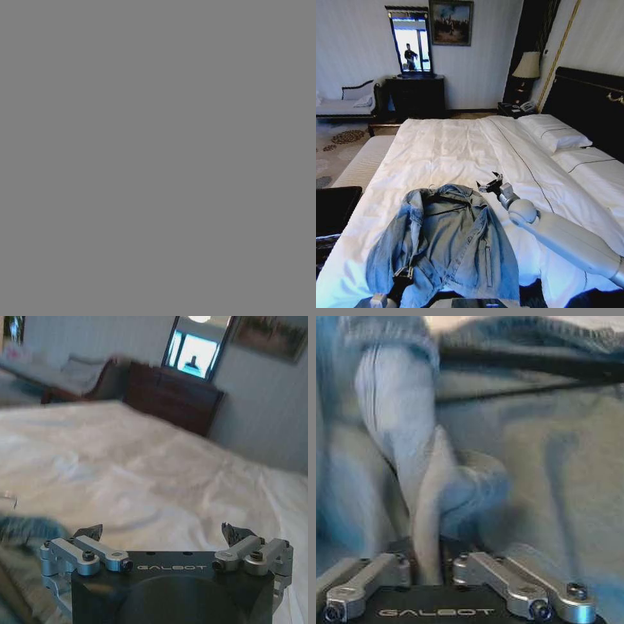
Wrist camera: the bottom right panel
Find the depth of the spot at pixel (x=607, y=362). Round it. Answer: 53 centimeters
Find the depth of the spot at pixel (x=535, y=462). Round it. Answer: 37 centimeters
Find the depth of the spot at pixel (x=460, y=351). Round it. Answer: 53 centimeters
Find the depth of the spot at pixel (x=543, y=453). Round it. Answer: 38 centimeters
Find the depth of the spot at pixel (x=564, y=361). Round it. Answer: 53 centimeters
